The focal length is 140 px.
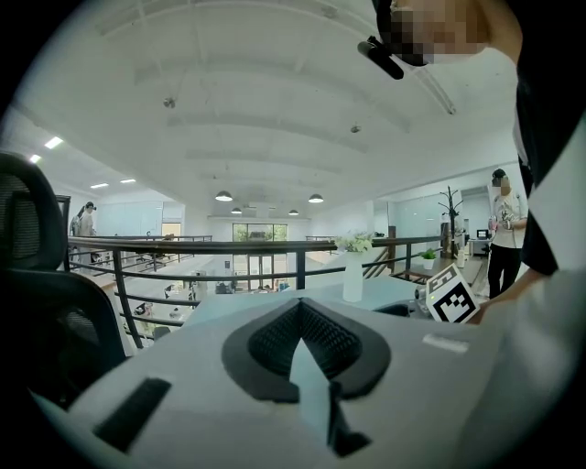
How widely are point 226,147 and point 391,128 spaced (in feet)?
14.105

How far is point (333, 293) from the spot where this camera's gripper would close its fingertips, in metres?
0.686

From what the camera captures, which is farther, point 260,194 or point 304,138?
point 260,194

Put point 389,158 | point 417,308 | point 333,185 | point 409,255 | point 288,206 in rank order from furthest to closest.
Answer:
point 288,206, point 333,185, point 389,158, point 409,255, point 417,308

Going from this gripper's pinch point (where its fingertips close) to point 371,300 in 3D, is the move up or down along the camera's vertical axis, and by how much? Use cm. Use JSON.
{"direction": "down", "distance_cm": 27.6}

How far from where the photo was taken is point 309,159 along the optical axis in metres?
4.162

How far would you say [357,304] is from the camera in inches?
22.22

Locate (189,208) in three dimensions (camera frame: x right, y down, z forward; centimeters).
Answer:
(-402.6, -95.4, 436.4)

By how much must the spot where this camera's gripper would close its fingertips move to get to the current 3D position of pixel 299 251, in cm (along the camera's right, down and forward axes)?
(1.5, 7.0, 84.7)

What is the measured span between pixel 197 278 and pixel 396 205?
5.871 m

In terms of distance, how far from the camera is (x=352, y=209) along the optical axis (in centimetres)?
467.2

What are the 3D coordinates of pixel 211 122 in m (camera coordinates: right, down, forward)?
(-1.859, -2.457, 2.254)

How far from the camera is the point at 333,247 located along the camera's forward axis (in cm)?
102.0

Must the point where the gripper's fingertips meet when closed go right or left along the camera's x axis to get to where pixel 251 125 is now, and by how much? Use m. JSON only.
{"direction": "left", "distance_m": 1.040}

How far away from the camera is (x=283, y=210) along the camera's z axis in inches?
252.19

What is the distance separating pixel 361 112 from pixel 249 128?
2507mm

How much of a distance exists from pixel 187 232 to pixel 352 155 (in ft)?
20.765

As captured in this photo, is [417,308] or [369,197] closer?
[417,308]

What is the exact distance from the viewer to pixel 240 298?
0.629 metres

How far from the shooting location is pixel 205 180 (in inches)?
189.02

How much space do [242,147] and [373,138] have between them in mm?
3566

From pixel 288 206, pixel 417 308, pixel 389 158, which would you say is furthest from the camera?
pixel 288 206

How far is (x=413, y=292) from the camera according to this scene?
60.6 cm

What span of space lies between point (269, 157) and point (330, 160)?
1971 mm

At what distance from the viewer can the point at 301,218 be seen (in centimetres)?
643.6

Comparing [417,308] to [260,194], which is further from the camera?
[260,194]

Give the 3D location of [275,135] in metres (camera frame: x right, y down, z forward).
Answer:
(-0.537, -2.478, 3.006)
